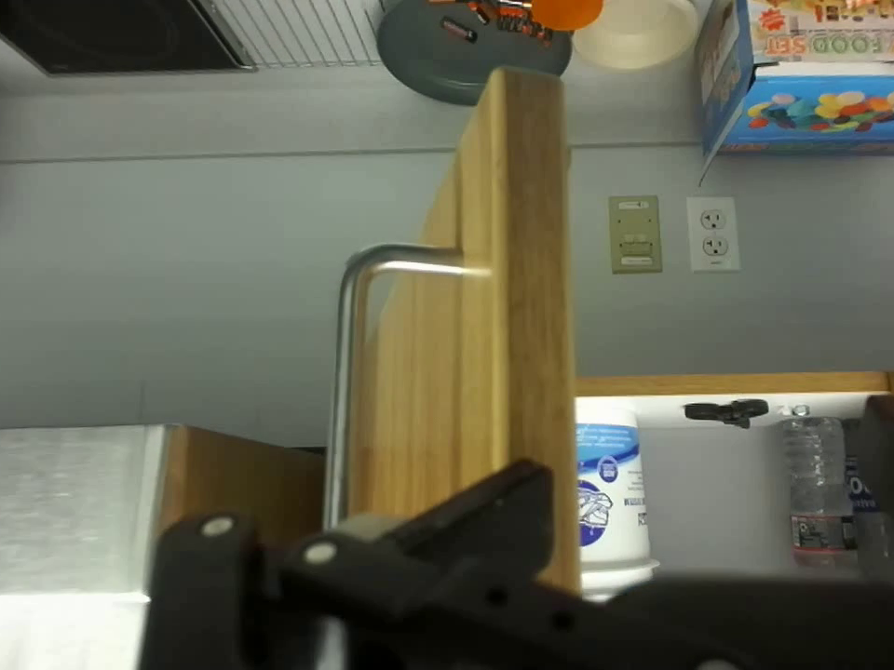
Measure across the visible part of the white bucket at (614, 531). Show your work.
Physical span ≈ 14.5 cm
Edge pixels: (600, 401), (616, 563)
Apparent span = √((616 - 600)² + (563 - 401)²) = 163 px
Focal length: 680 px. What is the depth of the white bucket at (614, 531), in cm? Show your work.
Distance = focal length · physical span / apparent span = 680 · 14.5 / 163 = 60.5 cm
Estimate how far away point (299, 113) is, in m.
1.046
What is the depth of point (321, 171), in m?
1.027
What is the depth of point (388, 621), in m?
0.089
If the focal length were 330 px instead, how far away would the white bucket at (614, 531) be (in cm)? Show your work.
Distance = focal length · physical span / apparent span = 330 · 14.5 / 163 = 29.4 cm
